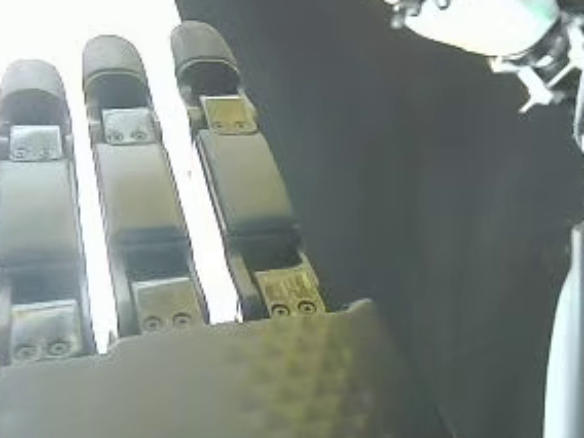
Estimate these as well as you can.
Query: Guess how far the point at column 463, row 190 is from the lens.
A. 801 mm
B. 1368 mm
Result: A. 801 mm
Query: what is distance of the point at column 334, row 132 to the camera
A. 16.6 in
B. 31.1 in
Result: B. 31.1 in
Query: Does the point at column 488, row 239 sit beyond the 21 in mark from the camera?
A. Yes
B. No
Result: A. Yes
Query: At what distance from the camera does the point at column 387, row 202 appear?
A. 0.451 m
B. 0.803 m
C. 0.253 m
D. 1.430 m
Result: B. 0.803 m
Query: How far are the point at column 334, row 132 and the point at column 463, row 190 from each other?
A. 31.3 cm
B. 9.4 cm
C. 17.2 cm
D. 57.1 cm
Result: C. 17.2 cm
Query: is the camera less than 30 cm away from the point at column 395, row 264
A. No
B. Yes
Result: A. No
